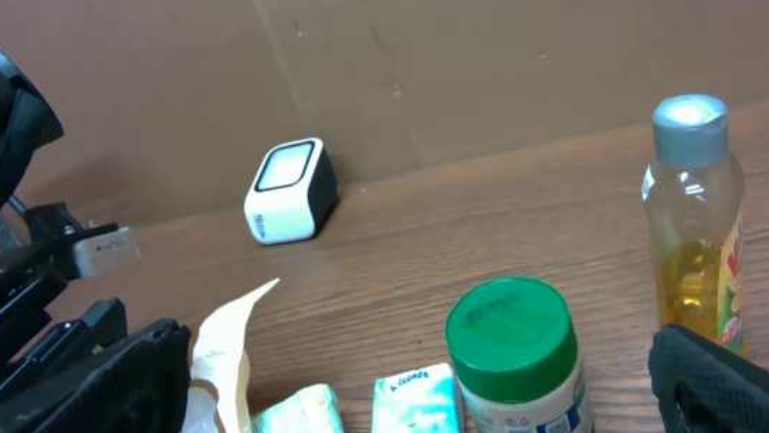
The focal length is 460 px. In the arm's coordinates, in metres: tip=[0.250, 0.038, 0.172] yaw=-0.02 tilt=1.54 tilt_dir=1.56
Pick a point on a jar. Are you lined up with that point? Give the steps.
Jar: pixel (510, 327)
Where the gripper would land if it went straight down: below the picture
Offset right in the picture ≈ 0.010 m
Offset up in the picture ≈ 0.105 m
Picture right, in the arm's axes = (cos(yaw), sin(yaw)) = (cos(-0.02), sin(-0.02)) = (1.000, -0.020)
Picture up, in the arm's axes = (-sin(yaw), cos(yaw)) = (0.020, 1.000)
Move = offset right · picture right + offset up · picture up = 0.010 · (1.000, -0.020) + 0.105 · (0.020, 1.000) = (0.012, 0.105) m
New position = tip + move = (0.250, 0.038) + (0.012, 0.105) = (0.262, 0.143) m
Length of the move = √(0.012² + 0.105²) = 0.106 m
Lined up (within 0.02 m)? 0.106 ≥ 0.02, so no
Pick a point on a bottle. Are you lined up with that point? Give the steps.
Bottle: pixel (693, 192)
Where the gripper would land if it went straight down: below the picture
Offset right in the picture ≈ 0.109 m
Offset up in the picture ≈ 0.118 m
Picture right, in the arm's axes = (cos(yaw), sin(yaw)) = (cos(-0.02), sin(-0.02)) = (1.000, -0.020)
Picture up, in the arm's axes = (-sin(yaw), cos(yaw)) = (0.020, 1.000)
Move = offset right · picture right + offset up · picture up = 0.109 · (1.000, -0.020) + 0.118 · (0.020, 1.000) = (0.111, 0.116) m
New position = tip + move = (0.250, 0.038) + (0.111, 0.116) = (0.361, 0.154) m
Length of the move = √(0.111² + 0.116²) = 0.161 m
Lined up (within 0.02 m)? 0.161 ≥ 0.02, so no
